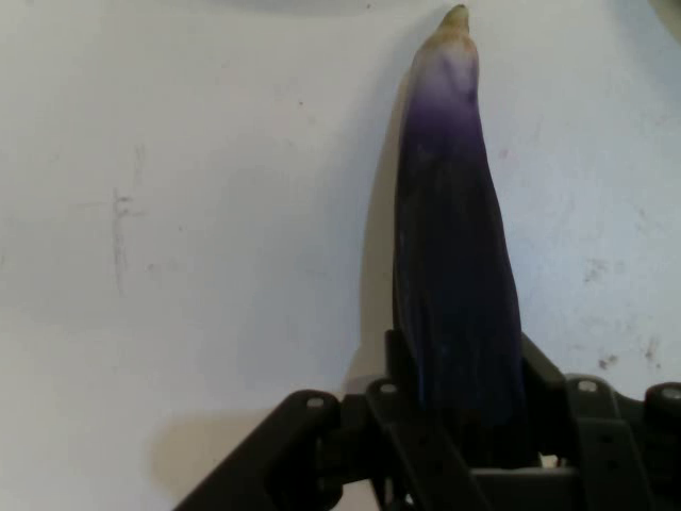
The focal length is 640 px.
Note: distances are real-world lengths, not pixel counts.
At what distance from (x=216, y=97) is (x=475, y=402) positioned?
6.48 inches

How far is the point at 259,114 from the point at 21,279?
113 millimetres

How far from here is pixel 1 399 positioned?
0.250 metres

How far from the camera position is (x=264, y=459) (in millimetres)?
113

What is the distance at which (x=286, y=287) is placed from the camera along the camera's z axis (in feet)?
0.806

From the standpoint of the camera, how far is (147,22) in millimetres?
264

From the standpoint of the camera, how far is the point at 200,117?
25.7 centimetres

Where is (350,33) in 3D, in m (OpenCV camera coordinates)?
(0.004, -0.088, 0.256)

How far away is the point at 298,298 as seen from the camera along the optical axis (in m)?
0.245

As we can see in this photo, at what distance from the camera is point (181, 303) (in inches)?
9.78

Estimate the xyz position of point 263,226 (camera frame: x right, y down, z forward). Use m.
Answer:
(-0.030, -0.011, 0.249)

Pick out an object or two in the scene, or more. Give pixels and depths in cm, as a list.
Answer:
- eggplant [459, 256]: 16.7 cm

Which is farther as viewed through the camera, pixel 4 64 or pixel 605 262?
pixel 4 64

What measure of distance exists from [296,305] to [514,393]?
109 mm

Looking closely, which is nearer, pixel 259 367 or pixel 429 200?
pixel 429 200

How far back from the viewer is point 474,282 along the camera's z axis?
164mm

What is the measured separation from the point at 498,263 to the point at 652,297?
0.319ft

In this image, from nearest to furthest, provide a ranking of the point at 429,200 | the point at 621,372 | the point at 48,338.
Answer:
the point at 429,200 < the point at 621,372 < the point at 48,338
